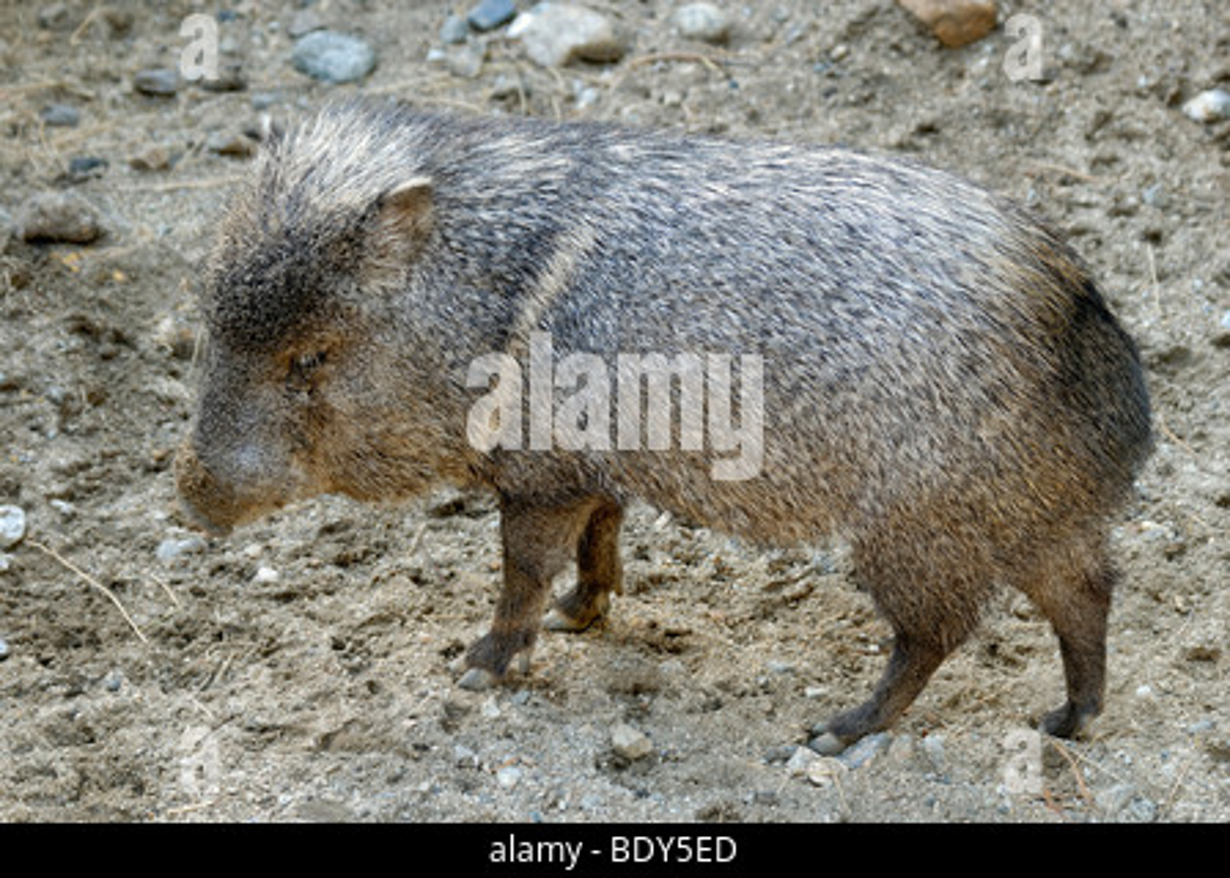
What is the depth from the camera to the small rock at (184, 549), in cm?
471.1
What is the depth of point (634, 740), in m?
3.89
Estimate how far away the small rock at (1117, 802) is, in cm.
374.6
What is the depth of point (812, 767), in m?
3.84
